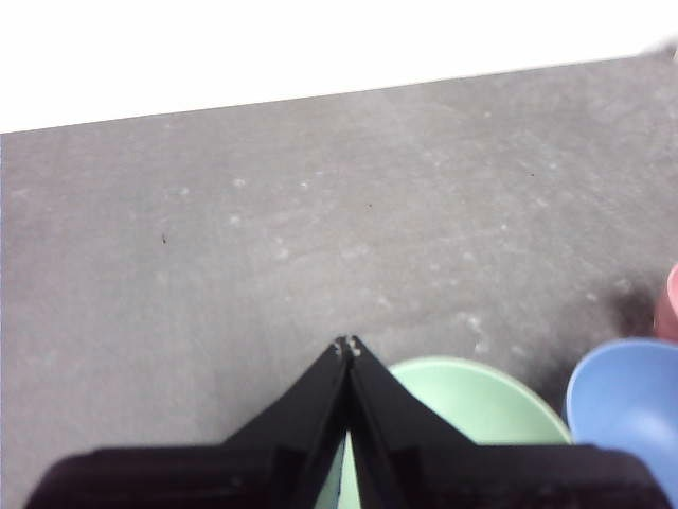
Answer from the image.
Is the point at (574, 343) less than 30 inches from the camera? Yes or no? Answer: yes
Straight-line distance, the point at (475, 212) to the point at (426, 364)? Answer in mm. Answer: approx. 295 millimeters
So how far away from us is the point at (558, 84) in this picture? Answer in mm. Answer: approx. 855 millimeters
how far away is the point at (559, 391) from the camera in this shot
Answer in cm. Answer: approx. 40.8 centimeters
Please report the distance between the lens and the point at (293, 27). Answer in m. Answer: approx. 0.711 meters
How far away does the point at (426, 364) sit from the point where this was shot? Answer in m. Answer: approx. 0.336 meters
